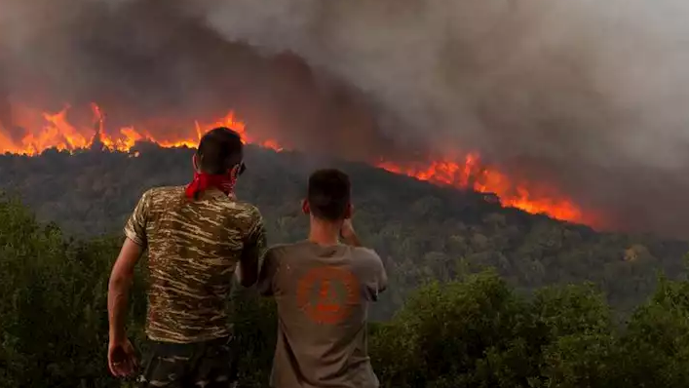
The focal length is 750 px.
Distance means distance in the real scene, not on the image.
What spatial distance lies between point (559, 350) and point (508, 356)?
69 cm

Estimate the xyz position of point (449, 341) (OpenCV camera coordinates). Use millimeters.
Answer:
(1522, 2175, 11206)

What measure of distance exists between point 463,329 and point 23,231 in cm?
837

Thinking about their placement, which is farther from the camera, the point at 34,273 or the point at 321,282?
the point at 34,273

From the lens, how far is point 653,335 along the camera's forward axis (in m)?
12.2

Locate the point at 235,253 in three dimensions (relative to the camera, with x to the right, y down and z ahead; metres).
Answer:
(-0.89, 0.49, 6.01)

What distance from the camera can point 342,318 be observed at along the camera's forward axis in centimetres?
618

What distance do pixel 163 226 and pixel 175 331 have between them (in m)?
0.86

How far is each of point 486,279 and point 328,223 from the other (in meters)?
5.71

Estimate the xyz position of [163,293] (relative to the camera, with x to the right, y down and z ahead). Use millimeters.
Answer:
(-1469, 810, 5948)

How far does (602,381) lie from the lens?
406 inches

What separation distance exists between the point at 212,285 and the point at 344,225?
1.32 meters

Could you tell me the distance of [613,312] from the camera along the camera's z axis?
1177 centimetres

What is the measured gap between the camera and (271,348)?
10.5 metres

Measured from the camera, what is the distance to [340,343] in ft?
20.4

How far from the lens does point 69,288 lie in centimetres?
1179

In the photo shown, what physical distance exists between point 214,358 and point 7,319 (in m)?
6.83

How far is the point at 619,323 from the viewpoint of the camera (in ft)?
39.1

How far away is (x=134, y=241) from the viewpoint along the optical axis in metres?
5.93

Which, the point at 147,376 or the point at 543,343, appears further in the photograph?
the point at 543,343

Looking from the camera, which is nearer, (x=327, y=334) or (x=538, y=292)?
(x=327, y=334)
